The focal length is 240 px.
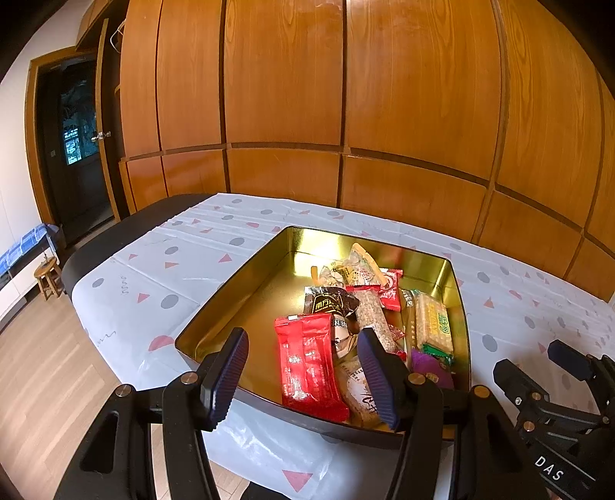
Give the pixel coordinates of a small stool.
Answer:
(48, 275)

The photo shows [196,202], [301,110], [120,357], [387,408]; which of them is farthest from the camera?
[196,202]

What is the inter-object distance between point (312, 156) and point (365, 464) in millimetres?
620

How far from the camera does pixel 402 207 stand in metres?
0.533

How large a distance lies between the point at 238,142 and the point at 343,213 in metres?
0.389

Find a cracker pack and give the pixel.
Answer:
(434, 323)

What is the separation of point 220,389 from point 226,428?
154mm

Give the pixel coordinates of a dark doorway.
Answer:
(77, 154)

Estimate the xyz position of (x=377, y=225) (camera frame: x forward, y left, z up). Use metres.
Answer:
(0.507, -0.169, 0.096)

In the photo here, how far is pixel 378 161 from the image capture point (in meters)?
0.501

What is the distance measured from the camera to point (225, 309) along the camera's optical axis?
10.77 inches

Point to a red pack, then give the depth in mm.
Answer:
[308,362], 203 mm

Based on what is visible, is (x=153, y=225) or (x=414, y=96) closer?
(x=414, y=96)

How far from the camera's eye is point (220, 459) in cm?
14.9

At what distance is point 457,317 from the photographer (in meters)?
0.233

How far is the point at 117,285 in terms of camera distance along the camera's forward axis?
33.5 cm

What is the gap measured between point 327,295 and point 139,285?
319 millimetres

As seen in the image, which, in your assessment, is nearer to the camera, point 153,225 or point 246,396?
point 246,396

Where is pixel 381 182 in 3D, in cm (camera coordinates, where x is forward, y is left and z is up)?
(52.6, -19.4, 20.7)

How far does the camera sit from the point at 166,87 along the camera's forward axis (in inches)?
22.86

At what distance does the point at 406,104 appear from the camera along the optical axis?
39.4 cm
